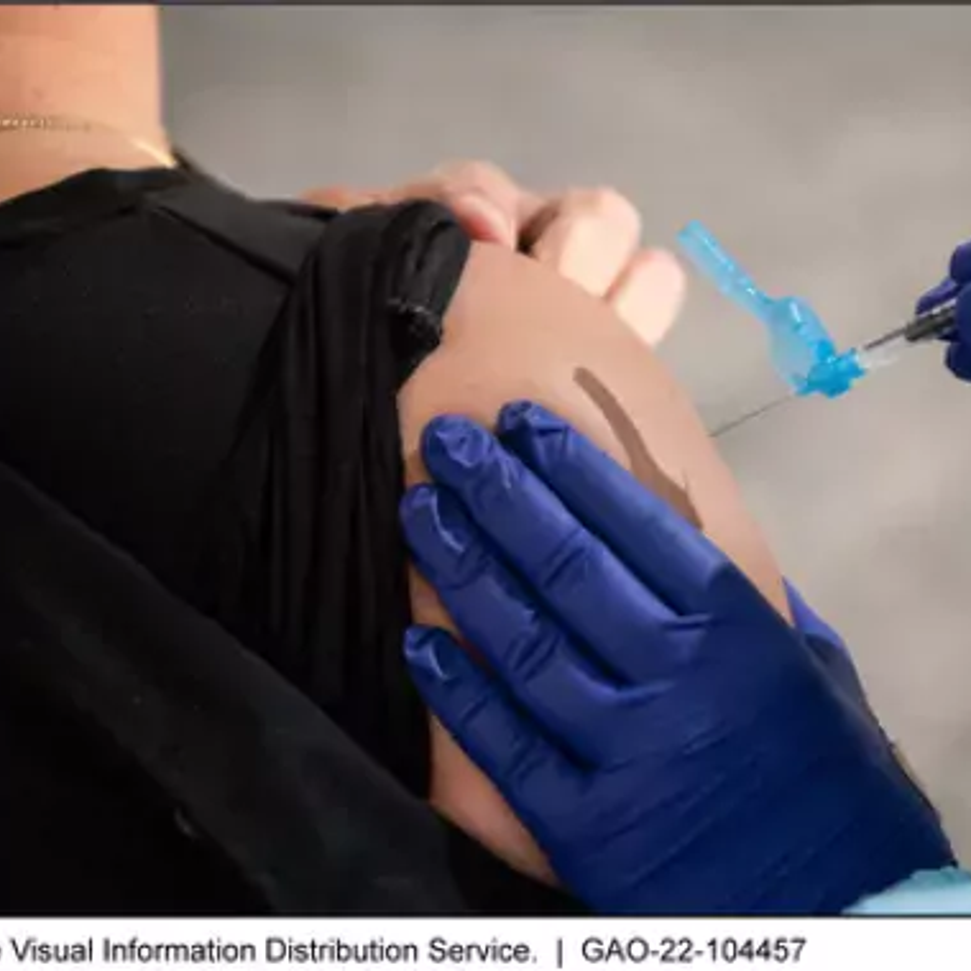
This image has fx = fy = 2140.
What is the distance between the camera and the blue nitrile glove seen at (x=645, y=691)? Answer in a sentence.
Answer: From the viewpoint of this photo, the blue nitrile glove seen at (x=645, y=691) is 0.569m away.
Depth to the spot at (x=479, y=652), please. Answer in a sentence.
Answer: The camera is separated from the spot at (x=479, y=652) by 0.575m.
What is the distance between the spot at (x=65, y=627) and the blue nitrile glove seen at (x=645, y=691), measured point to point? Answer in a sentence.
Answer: The 3D distance between the spot at (x=65, y=627) and the blue nitrile glove seen at (x=645, y=691) comes to 0.150m.
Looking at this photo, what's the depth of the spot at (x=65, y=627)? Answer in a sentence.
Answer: Measured from the camera, the spot at (x=65, y=627) is 0.540m away.
